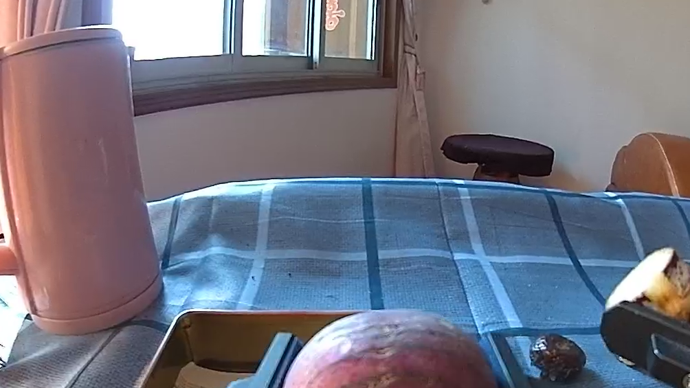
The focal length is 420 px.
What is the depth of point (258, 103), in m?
1.405
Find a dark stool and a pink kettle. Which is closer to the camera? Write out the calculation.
Dark stool: pixel (502, 158), depth ≈ 202.3 cm
Pink kettle: pixel (78, 247), depth ≈ 25.1 cm
Depths: 25.1 < 202.3
Answer: pink kettle
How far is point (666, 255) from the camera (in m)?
0.119
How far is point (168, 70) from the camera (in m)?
1.064
